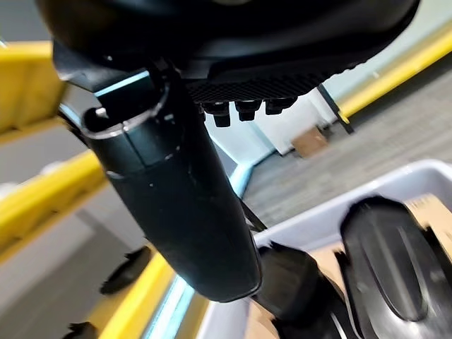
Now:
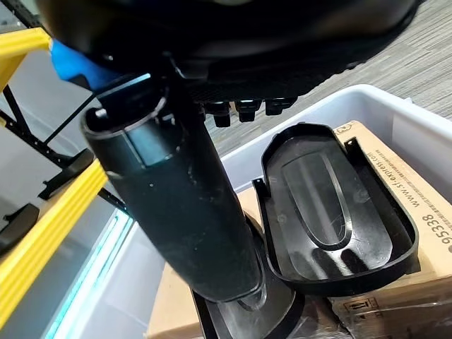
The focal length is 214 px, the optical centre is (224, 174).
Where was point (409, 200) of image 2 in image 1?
out of view
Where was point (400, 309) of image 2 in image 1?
out of view
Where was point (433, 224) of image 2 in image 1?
out of view
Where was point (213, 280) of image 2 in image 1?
on the gripper
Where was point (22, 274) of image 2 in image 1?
[148, 306]
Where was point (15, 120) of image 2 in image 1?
hidden
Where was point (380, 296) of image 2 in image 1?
out of view
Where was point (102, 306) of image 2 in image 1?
out of view
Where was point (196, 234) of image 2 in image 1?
on the gripper
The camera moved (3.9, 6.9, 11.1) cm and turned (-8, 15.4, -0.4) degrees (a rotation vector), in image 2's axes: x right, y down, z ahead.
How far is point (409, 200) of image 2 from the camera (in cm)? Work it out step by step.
Match in image 1: out of view, so can't triangulate
Depth: about 22.2 cm
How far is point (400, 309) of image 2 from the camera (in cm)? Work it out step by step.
Match in image 1: out of view, so can't triangulate
Depth: about 19.7 cm
